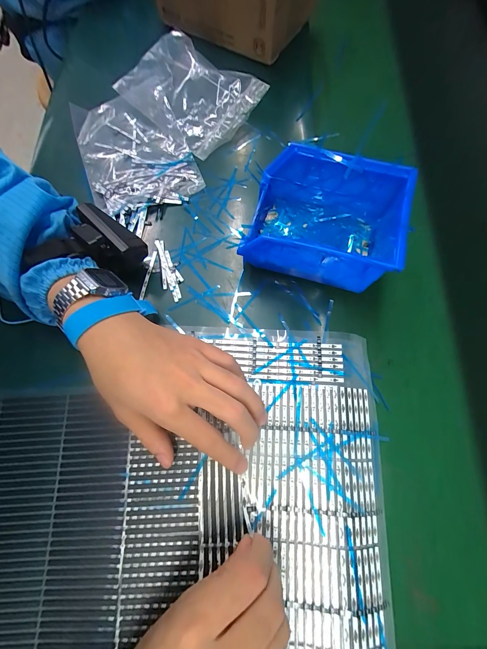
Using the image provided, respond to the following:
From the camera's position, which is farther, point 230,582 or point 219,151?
point 219,151

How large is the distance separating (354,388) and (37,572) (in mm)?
308

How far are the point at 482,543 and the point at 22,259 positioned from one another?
0.451 meters

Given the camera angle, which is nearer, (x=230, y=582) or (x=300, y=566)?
(x=230, y=582)

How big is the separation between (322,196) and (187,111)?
218mm

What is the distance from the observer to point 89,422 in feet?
0.842

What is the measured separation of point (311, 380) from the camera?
0.853 ft

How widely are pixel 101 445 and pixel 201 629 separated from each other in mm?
155

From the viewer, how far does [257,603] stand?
16.8 cm

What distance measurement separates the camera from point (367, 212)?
294mm

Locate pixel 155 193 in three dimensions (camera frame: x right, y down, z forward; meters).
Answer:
(-0.102, -0.153, 0.319)

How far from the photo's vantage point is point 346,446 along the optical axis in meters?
0.240

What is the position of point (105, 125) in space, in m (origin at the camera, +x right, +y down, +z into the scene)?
(-0.183, -0.265, 0.365)

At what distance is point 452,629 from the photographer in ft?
0.706

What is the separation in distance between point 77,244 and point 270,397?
0.745 feet

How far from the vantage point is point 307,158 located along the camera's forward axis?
26.5 centimetres

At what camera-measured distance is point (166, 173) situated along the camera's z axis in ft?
1.092

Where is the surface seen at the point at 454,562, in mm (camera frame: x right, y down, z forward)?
(176, 199, 229)

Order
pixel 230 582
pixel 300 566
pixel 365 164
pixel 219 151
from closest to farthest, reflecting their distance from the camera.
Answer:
pixel 230 582 → pixel 300 566 → pixel 365 164 → pixel 219 151

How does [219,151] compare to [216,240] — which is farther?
[219,151]

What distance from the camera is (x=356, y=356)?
0.891 ft

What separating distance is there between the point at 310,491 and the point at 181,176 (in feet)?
1.190

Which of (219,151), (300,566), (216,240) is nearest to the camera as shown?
(300,566)
